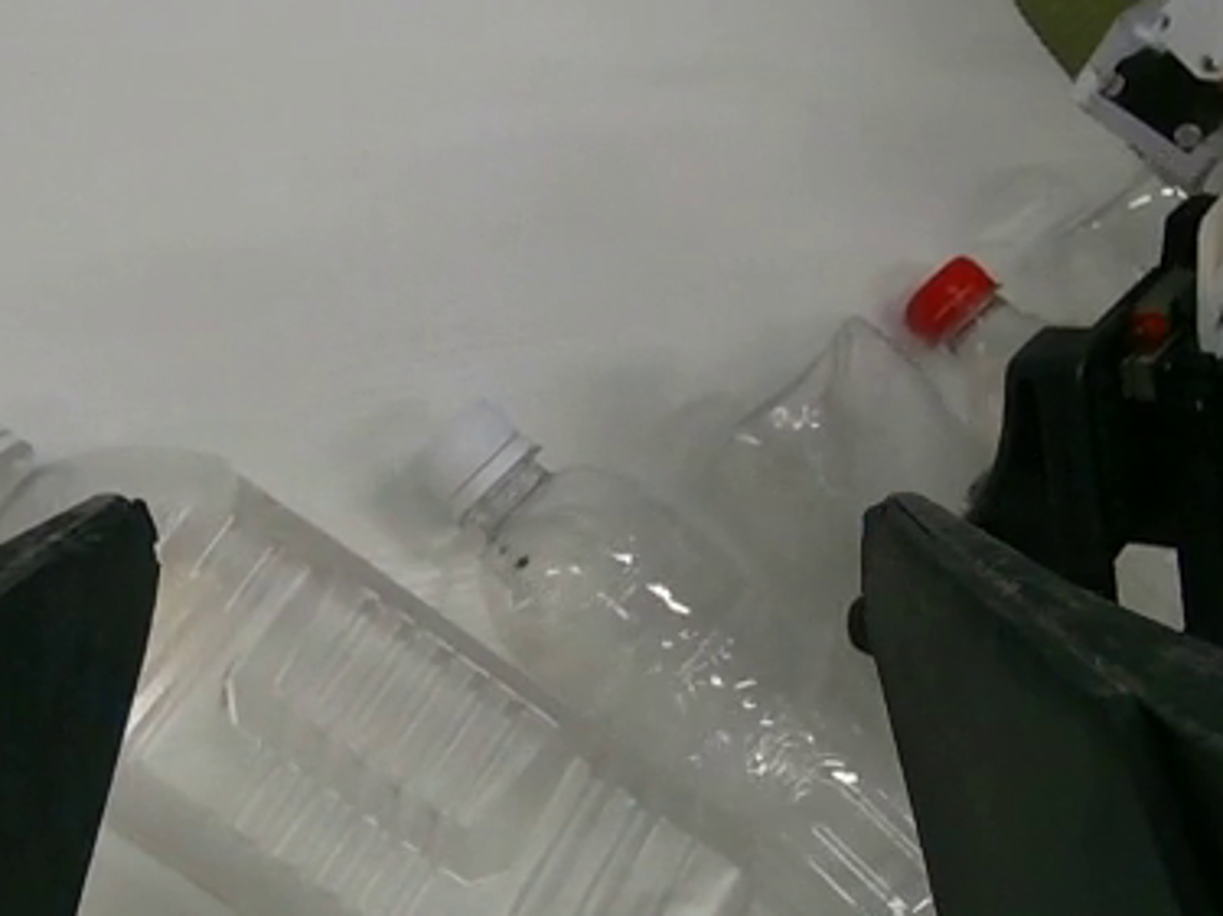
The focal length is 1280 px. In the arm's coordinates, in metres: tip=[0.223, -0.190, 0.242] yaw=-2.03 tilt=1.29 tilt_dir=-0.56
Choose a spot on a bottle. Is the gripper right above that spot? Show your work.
Bottle: at (337, 764)
Spot straight below the gripper: (331, 697)
Offset right in the image: about 0.002 m
Offset up in the image: about -0.015 m
Image right, in the arm's axes = (cos(yaw), sin(yaw)) = (cos(-2.03), sin(-2.03)) = (-0.443, -0.896)
Image up, in the arm's axes = (-sin(yaw), cos(yaw)) = (0.896, -0.443)
Move = offset right * image right + offset up * image up = 0.002 * (-0.443, -0.896) + (-0.015) * (0.896, -0.443) = (-0.014, 0.005) m
Goal = tip + move = (0.223, -0.190) + (-0.014, 0.005) = (0.209, -0.185) m
Length of the move = sqrt((-0.014)^2 + 0.005^2) = 0.015 m
Lined up (within 0.02 m)? 0.015 < 0.02, so yes
